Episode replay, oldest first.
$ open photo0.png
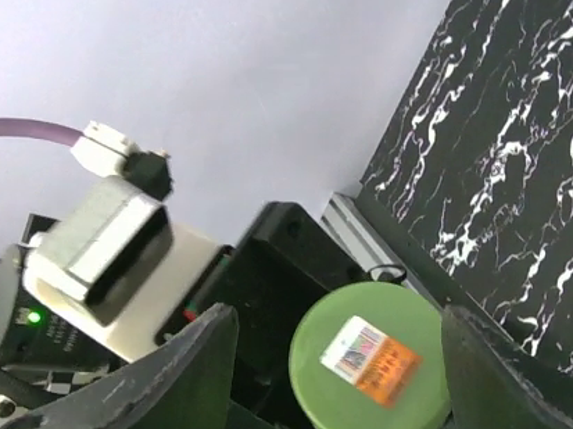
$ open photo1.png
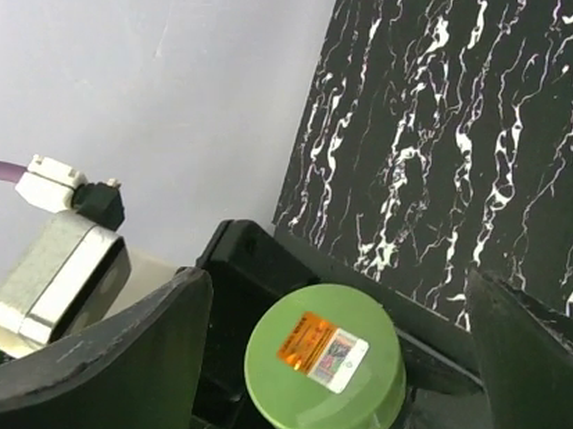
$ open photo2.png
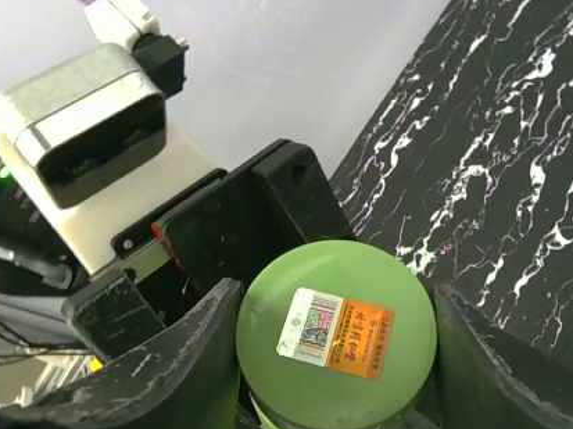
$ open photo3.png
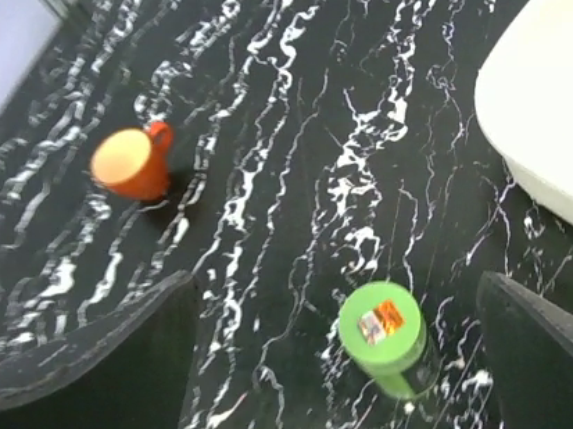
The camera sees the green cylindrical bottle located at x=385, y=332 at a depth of 31 centimeters.
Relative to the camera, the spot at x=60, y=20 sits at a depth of 80 centimeters.
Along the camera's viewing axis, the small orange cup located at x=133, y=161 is 53 centimeters out.
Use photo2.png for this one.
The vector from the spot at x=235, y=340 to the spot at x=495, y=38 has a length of 64 centimeters.
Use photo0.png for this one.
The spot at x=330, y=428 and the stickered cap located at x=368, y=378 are 2 centimeters apart.
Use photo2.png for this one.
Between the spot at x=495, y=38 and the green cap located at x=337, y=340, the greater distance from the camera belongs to the spot at x=495, y=38.
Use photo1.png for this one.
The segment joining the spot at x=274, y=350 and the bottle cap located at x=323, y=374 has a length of 2 centimeters.
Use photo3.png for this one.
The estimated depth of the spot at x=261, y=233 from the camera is 50 centimeters.
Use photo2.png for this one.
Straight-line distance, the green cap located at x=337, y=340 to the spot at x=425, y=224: 51 centimeters.
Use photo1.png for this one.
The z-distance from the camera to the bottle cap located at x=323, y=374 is 17 centimeters.
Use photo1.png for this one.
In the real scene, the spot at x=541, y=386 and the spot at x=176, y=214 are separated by 74 centimeters, point to point.
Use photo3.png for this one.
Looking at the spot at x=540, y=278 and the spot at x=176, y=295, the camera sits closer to the spot at x=176, y=295.
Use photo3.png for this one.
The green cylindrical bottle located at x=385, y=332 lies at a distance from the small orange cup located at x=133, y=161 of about 32 centimeters.
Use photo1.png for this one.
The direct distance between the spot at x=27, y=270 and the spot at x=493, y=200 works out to 43 centimeters.
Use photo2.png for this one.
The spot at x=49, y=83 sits 16 centimeters from the camera.
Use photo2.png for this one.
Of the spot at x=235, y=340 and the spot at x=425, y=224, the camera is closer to the spot at x=235, y=340.
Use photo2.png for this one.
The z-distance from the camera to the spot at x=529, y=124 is 55 centimeters.
